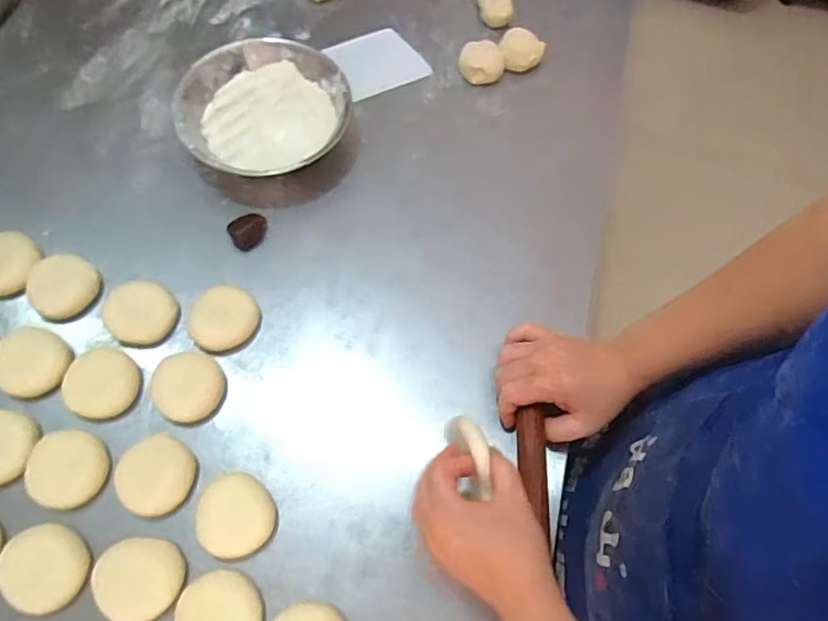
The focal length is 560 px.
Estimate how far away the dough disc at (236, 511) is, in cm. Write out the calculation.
Opposite edges: (236, 472), (236, 560)
True size: about 7.7 cm
Size in the image = 560 - 472 = 88 px
Depth = focal length * true size / size in the image = 560 * 7.7 / 88 = 49.0 cm
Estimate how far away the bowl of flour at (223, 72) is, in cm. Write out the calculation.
Opposite edges: (172, 107), (351, 107)
True size: about 20.6 cm
Size in the image = 351 - 172 = 179 px
Depth = focal length * true size / size in the image = 560 * 20.6 / 179 = 64.4 cm
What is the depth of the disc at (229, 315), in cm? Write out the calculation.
Opposite edges: (187, 319), (261, 319)
True size: about 7.4 cm
Size in the image = 261 - 187 = 74 px
Depth = focal length * true size / size in the image = 560 * 7.4 / 74 = 56.0 cm
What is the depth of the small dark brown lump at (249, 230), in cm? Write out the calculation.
Opposite edges: (226, 229), (267, 229)
True size: about 4.4 cm
Size in the image = 267 - 226 = 41 px
Depth = focal length * true size / size in the image = 560 * 4.4 / 41 = 60.1 cm
